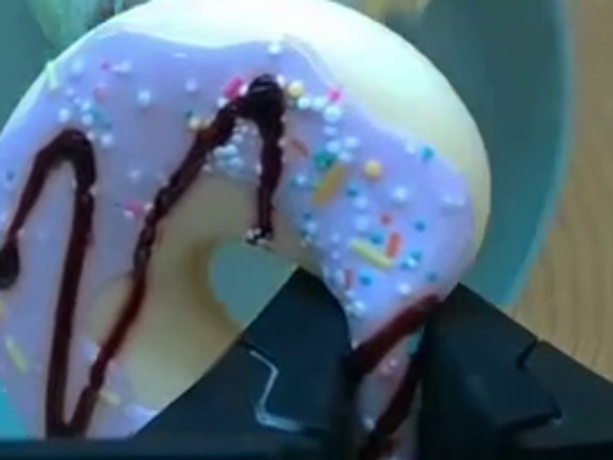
Q1. For this image, determine the depth of the point at <395, 154>. Report lengths in m. A rough figure will do.
A1. approx. 0.09 m

Q2. the depth at the point at <113, 364> (m)? A rough figure will do.
A2. approx. 0.10 m

Q3. distance camera the point at <379, 129>
Report lengths in m. A rough figure will do.
A3. approx. 0.09 m

Q4. Is the point at <361, 165> less than 0.05 m away from where the picture was taken? Answer yes or no.
A4. no

Q5. What distance is the point at <57, 235> from the camera at (m)? A rough figure will do.
A5. approx. 0.10 m

